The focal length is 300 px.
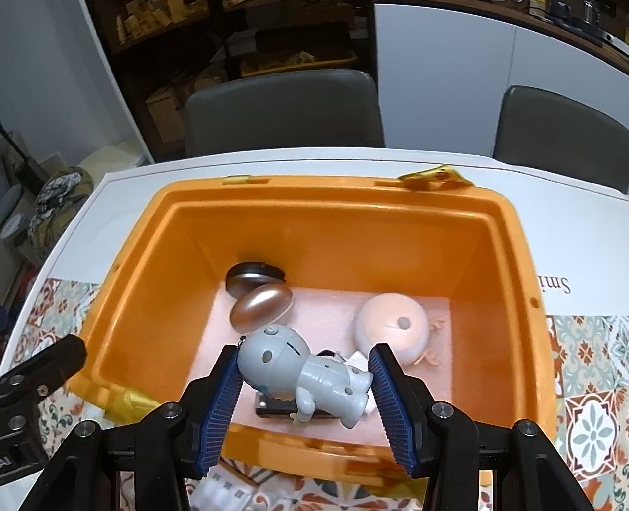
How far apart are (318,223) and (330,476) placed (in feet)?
0.598

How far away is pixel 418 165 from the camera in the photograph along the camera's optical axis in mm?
459

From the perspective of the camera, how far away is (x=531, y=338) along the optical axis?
13.2cm

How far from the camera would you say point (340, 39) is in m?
0.988

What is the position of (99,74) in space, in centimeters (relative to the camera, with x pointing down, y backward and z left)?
(-91.0, -100.9, 102.5)

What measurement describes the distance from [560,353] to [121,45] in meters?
1.335

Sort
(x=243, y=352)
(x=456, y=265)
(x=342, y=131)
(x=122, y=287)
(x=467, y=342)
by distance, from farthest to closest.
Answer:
(x=342, y=131) > (x=456, y=265) > (x=467, y=342) > (x=122, y=287) > (x=243, y=352)

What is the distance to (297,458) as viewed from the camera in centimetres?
11.2

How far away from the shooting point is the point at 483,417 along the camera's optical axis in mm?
162

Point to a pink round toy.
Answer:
(392, 325)

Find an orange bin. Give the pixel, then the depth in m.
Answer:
(513,251), 0.168 m

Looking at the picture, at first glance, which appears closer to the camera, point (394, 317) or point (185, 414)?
point (185, 414)

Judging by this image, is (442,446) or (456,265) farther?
(456,265)

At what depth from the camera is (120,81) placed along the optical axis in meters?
0.778

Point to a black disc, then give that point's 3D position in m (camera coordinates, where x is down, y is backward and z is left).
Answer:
(252,276), at (0.019, -0.281, 0.058)

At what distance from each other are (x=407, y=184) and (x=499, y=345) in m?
0.127

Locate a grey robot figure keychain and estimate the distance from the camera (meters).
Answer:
[301,375], 0.100 meters

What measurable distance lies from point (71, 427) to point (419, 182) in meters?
0.467

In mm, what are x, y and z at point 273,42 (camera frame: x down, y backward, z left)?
(-848, -982, 155)

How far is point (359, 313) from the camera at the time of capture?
271mm

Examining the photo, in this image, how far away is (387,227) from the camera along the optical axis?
0.763 ft
